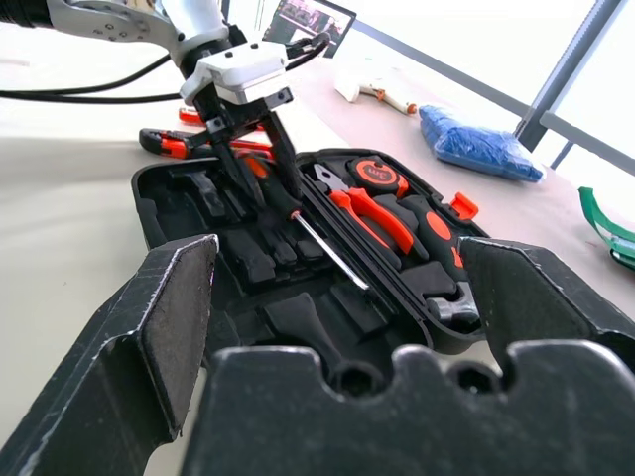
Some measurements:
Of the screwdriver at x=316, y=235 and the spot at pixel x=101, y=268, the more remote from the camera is the screwdriver at x=316, y=235.
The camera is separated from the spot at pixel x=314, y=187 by three hundred sixty-two millimetres.
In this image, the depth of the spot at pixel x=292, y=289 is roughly two hundred eighty-four millimetres.
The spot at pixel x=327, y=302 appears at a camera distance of two hundred seventy-eight millimetres.
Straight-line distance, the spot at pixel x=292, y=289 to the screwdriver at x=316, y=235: fifty-four millimetres.
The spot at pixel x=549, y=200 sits six hundred three millimetres from the camera.
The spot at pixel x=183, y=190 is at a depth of three hundred thirty-six millimetres.
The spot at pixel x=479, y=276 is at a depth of ninety-one millimetres.
